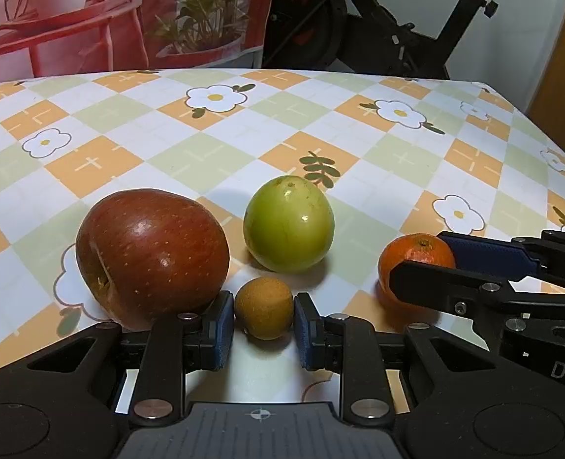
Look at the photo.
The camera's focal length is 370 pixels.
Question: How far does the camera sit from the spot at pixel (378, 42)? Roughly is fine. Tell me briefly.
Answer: The depth of the spot at pixel (378, 42) is 1042 mm.

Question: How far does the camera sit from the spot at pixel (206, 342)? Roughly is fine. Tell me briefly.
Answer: The depth of the spot at pixel (206, 342) is 103 mm.

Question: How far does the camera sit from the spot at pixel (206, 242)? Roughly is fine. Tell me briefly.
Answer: The depth of the spot at pixel (206, 242) is 137 mm.

